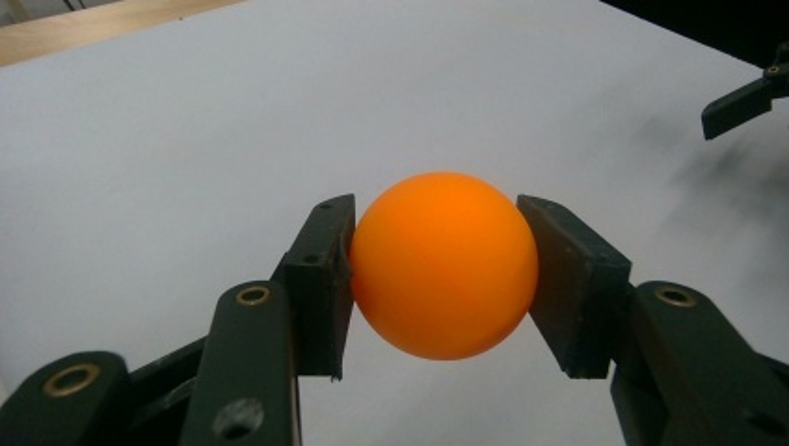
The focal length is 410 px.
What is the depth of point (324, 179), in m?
0.251
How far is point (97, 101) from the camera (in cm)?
27.5
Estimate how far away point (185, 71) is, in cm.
30.5
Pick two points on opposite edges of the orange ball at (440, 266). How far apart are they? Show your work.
Physical span ~ 4.1 cm
Edges: (352, 266), (536, 266)
Span in pixels = 536 - 352 = 184 px
